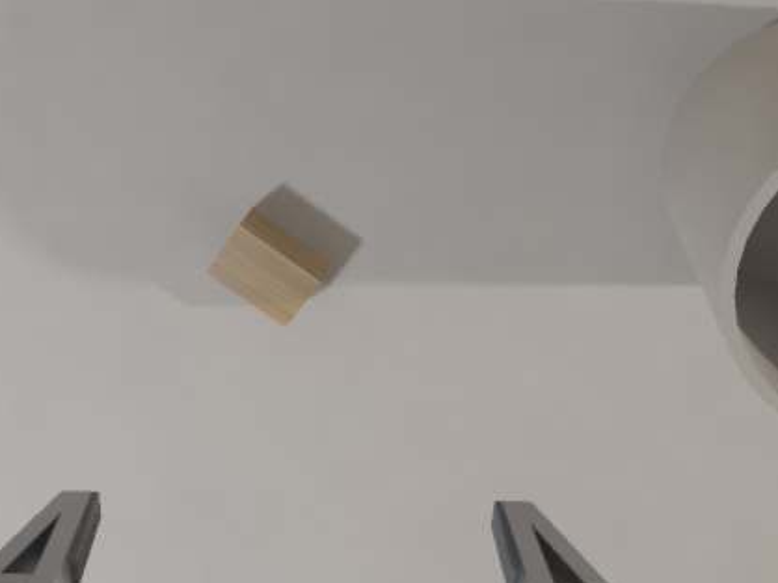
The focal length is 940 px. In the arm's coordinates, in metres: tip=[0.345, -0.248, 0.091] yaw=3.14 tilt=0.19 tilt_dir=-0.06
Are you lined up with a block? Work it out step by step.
Block: pixel (268, 267)
Going straight down, the gripper lands at: (396, 210)
Error right in the picture ~ -0.037 m
Error up in the picture ~ -0.017 m
Picture right, in the arm's axes = (cos(yaw), sin(yaw)) = (cos(3.14), sin(3.14)) = (-1.000, 0.002)
Picture up, in the arm's axes = (-sin(yaw), cos(yaw)) = (-0.002, -1.000)
Move = error right * picture right + error up * picture up = -0.037 * (-1.000, 0.002) + (-0.017) * (-0.002, -1.000) = (0.037, 0.017) m
New position = tip + move = (0.345, -0.248) + (0.037, 0.017) = (0.382, -0.231) m
Length of the move = sqrt(0.037**2 + 0.017**2) = 0.041 m
Lined up (within 0.02 m)? 0.041 >= 0.02, so no
